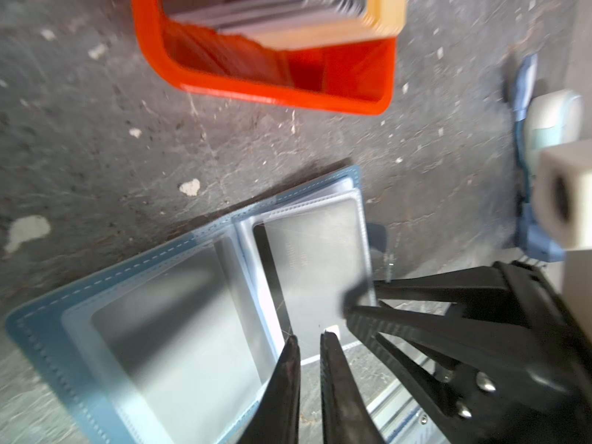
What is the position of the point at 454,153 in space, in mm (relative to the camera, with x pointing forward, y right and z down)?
(220, 149, -60)

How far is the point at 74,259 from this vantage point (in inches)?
3.82

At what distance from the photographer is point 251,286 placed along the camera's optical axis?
5.08 inches

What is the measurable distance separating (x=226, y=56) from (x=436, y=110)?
17.1 cm

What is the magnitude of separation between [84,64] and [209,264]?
8.0 cm

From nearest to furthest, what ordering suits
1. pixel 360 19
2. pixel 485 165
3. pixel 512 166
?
pixel 360 19, pixel 485 165, pixel 512 166

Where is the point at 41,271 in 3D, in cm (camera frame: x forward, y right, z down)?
(9.3, -8.8, 1.6)

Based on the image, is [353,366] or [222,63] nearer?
[222,63]

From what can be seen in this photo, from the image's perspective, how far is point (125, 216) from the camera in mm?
102

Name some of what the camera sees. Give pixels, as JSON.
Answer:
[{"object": "orange tray", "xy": [265, 91]}]

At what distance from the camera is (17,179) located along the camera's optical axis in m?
0.085

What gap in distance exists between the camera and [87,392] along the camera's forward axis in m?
0.101

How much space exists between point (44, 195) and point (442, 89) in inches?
9.78

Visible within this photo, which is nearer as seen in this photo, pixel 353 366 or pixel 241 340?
pixel 241 340

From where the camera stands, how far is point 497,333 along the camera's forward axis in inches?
4.06

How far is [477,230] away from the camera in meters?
0.277

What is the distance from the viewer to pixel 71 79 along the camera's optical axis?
3.38 inches

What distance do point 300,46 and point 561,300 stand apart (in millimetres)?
173
